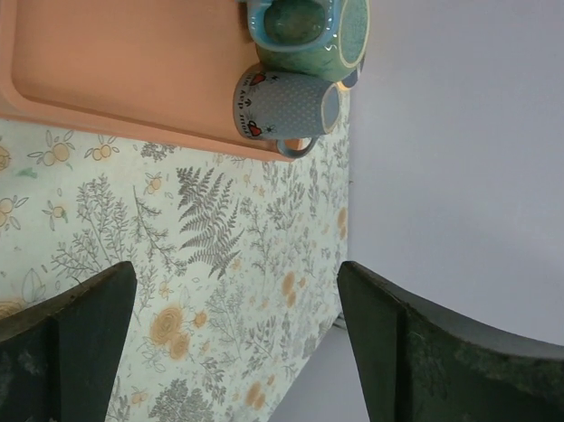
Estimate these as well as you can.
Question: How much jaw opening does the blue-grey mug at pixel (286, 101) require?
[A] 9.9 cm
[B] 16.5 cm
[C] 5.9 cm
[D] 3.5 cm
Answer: A

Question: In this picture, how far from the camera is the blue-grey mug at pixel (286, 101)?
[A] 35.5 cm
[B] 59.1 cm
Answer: A

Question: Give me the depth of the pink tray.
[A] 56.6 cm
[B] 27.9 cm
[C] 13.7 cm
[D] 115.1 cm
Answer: B

